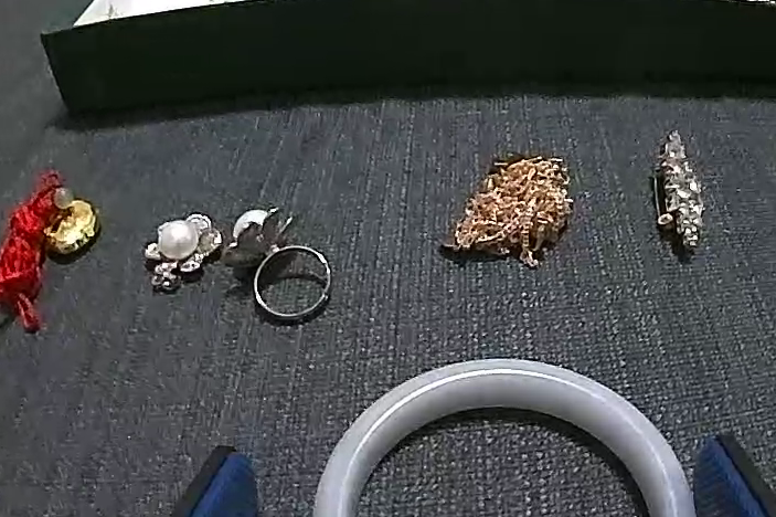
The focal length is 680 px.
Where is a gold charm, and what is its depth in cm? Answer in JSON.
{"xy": [519, 209], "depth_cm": 17.4}
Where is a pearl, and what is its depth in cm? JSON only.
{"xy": [176, 239], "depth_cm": 16.3}
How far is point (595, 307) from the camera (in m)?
0.161
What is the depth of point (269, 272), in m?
0.166
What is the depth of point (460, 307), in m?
0.160
